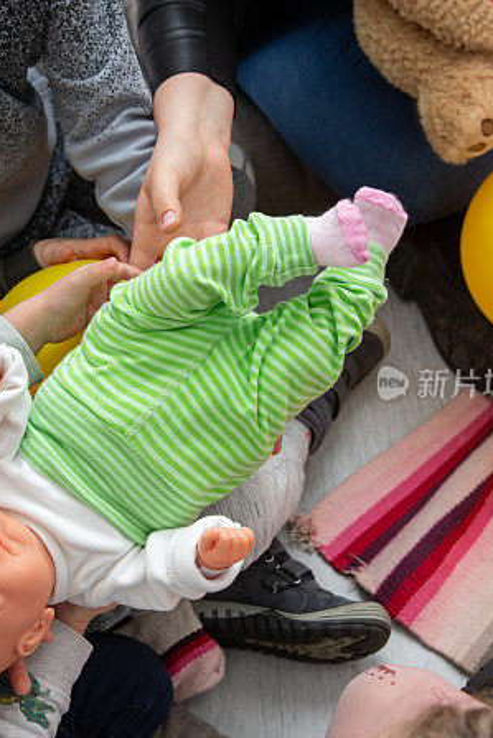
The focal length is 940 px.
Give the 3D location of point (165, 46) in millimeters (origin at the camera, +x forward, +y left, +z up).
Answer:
(1112, 96, 382)

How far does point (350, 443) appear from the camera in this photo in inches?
51.2

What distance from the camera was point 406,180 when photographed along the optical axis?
1222 mm

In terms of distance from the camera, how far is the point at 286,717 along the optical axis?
113 cm

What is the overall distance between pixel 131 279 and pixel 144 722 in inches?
18.9

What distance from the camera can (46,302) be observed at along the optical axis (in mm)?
980

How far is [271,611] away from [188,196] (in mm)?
491

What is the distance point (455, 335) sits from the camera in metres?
1.32

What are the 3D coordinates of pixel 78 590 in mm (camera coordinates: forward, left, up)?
(887, 161, -213)

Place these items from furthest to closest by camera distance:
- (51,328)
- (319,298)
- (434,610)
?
(434,610) > (51,328) > (319,298)

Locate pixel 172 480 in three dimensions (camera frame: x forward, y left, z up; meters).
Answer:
(0.87, 0.07, -0.10)

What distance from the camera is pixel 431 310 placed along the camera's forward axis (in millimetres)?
1349

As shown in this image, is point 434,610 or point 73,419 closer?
point 73,419

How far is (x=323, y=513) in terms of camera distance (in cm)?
125

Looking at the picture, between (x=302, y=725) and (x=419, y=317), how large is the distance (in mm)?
602

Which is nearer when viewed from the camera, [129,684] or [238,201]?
[129,684]

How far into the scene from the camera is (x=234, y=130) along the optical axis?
4.38 ft

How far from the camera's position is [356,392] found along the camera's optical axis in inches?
52.6

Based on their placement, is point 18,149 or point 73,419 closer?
point 73,419

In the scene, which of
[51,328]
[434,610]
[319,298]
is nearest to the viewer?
[319,298]

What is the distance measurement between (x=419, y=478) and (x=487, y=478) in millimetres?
89

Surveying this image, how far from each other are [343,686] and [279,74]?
0.80 metres

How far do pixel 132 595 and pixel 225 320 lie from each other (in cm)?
27
